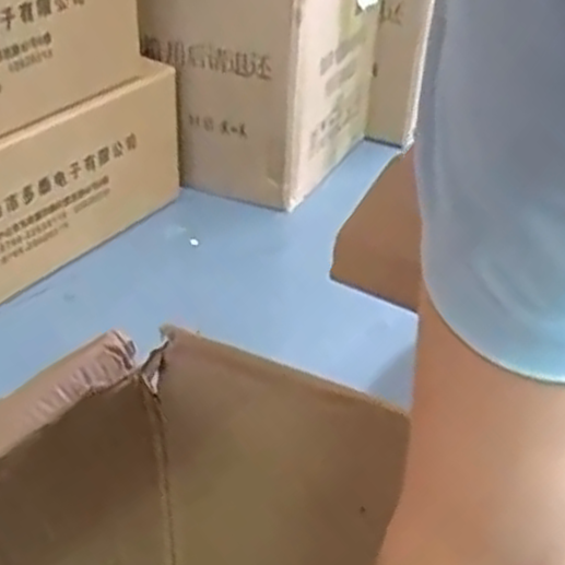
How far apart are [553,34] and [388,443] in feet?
1.03

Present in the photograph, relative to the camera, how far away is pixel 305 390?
0.50m

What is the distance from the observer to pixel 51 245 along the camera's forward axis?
1310 millimetres

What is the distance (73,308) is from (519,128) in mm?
1170

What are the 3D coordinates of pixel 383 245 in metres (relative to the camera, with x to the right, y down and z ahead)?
(0.066, -0.022, 0.574)

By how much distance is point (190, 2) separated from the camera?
1.37 metres

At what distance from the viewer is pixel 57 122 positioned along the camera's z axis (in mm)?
1254

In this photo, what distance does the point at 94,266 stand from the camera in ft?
4.53

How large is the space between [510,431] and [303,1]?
3.912ft

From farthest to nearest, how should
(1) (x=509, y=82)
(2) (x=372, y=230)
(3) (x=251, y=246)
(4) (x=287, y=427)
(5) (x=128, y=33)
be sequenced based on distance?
(3) (x=251, y=246) → (5) (x=128, y=33) → (2) (x=372, y=230) → (4) (x=287, y=427) → (1) (x=509, y=82)

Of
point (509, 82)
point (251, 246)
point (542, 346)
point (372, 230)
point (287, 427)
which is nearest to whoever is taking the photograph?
point (509, 82)

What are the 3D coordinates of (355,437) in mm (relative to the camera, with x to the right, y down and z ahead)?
(45, 95, 499)

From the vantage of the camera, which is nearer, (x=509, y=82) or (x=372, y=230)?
(x=509, y=82)

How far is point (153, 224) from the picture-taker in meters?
1.48

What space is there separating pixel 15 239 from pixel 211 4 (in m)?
0.48

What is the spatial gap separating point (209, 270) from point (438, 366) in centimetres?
118.2

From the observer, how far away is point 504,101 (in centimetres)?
23.4

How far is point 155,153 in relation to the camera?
1456 millimetres

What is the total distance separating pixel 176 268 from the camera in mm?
1450

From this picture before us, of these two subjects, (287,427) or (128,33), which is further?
(128,33)

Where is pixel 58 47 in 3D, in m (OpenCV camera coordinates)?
(-0.319, -0.326, 1.214)

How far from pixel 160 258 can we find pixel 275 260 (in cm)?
20.6
